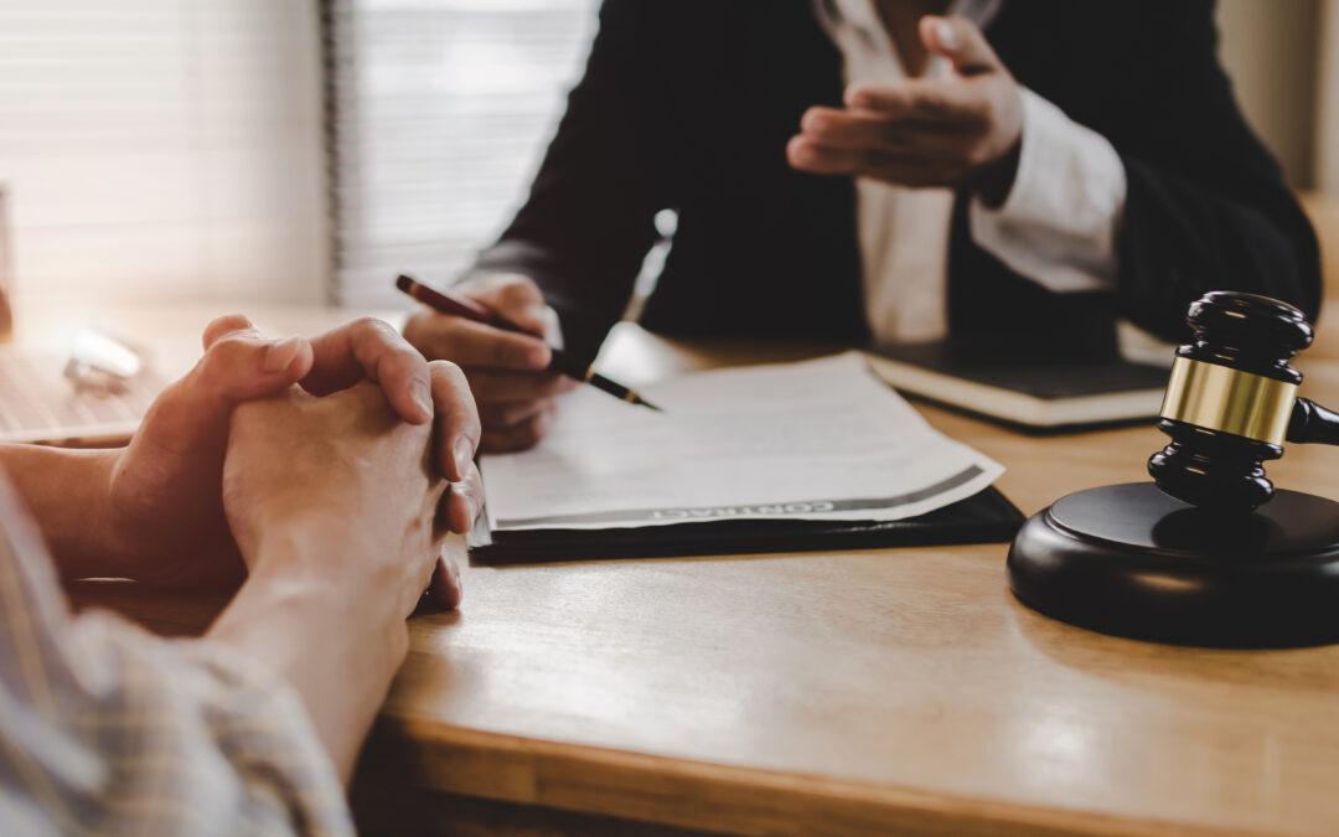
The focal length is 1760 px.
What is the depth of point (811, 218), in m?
1.15
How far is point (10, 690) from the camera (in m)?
0.43
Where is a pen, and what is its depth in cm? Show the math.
Position in the image: (497, 321)
Endpoints: (398, 277), (657, 411)
Size in the image = √((657 - 398)² + (411 - 277)²) = 292 px
Actual size ≈ 12.6 cm
Depth = focal length · actual size / size in the image = 1760 · 12.6 / 292 = 75.9 cm
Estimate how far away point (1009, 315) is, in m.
1.12
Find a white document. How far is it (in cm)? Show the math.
Position in the image: (737, 453)
Endpoints: (484, 469), (998, 465)
Size in the image = √((998 - 484)² + (469 - 465)²) = 514 px
Actual size ≈ 20.9 cm
Depth = focal length · actual size / size in the image = 1760 · 20.9 / 514 = 71.6 cm
